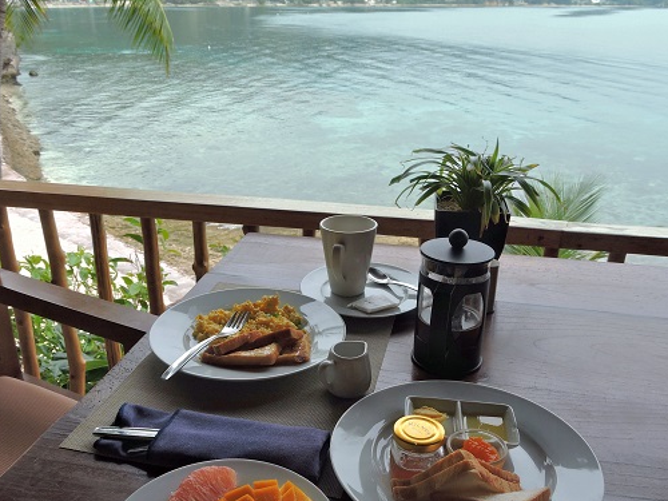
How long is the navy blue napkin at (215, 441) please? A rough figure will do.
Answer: Around 24 centimetres
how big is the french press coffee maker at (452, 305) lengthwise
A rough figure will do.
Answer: Around 17 centimetres
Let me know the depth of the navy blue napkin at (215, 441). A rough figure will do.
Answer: Around 78 centimetres
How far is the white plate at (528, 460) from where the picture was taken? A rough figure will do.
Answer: Around 76 centimetres
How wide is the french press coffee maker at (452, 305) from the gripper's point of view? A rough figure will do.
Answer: Around 8 centimetres
